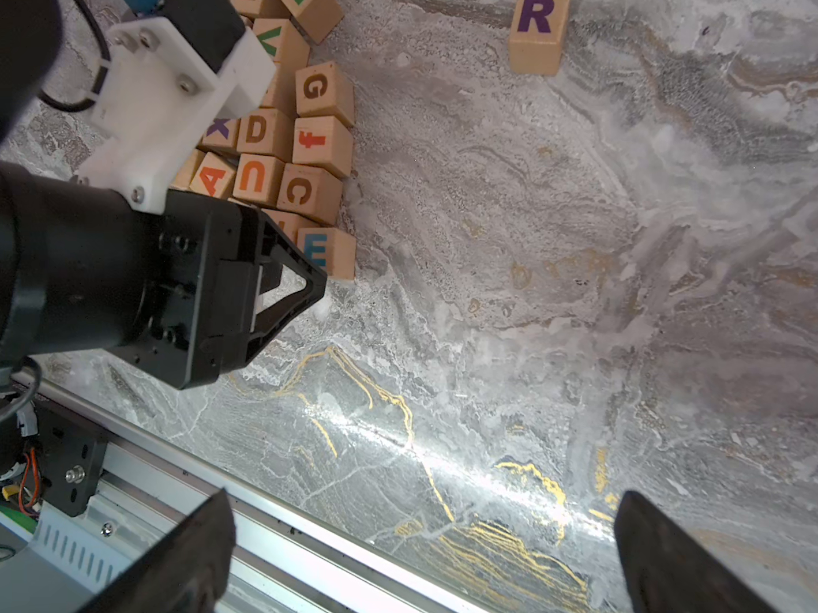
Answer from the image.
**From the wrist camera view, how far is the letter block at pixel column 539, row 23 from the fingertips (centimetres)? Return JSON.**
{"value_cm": 24.4}

